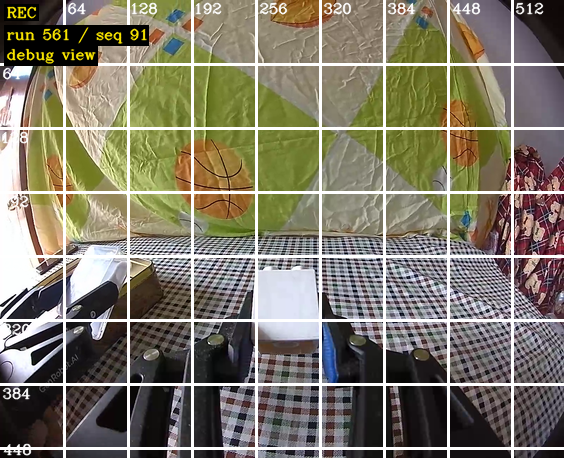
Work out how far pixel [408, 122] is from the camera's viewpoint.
About 33.0cm
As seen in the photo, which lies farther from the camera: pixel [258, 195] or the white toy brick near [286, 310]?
Pixel [258, 195]
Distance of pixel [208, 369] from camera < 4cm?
No
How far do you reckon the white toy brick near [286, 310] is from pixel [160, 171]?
About 40.6cm
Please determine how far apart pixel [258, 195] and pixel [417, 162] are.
About 33.2cm
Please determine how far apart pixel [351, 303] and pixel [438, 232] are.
About 33.1cm
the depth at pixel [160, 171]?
About 36.7cm
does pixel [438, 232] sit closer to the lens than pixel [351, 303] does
No
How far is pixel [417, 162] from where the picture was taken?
About 36.2cm
